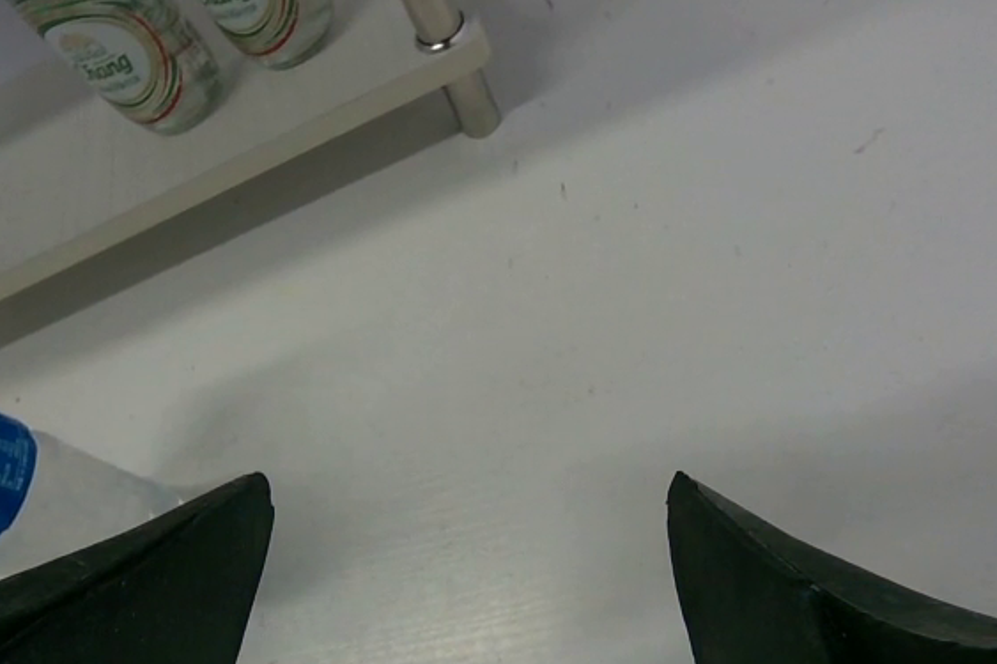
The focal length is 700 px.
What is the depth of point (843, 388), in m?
0.288
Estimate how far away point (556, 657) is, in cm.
28.3
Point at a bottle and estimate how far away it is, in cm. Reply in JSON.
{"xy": [277, 25], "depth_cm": 36.4}
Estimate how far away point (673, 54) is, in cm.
39.0
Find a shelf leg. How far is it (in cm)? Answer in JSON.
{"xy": [438, 20], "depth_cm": 34.5}
